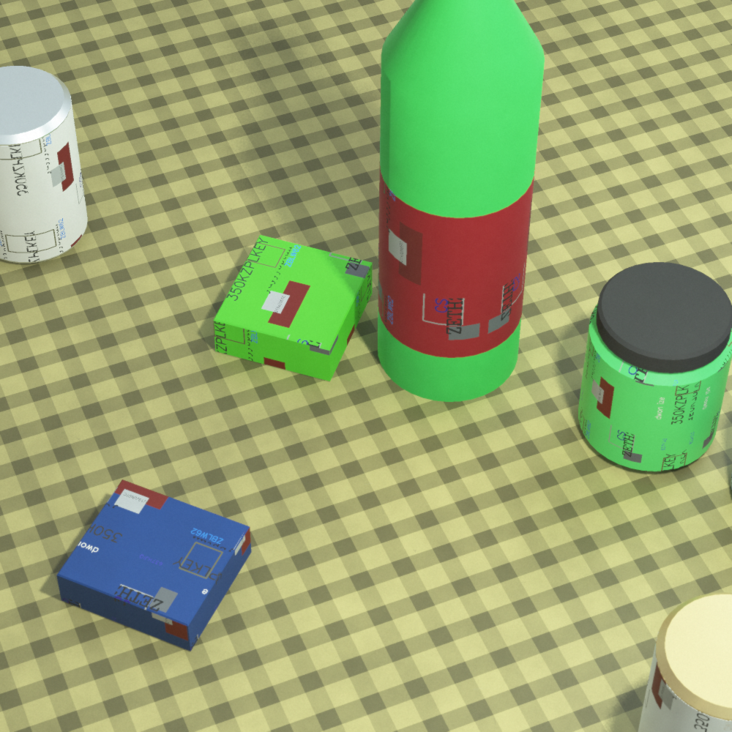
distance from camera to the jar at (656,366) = 1107mm
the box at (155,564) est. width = 85mm
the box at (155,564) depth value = 1098mm
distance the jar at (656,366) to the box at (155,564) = 299mm
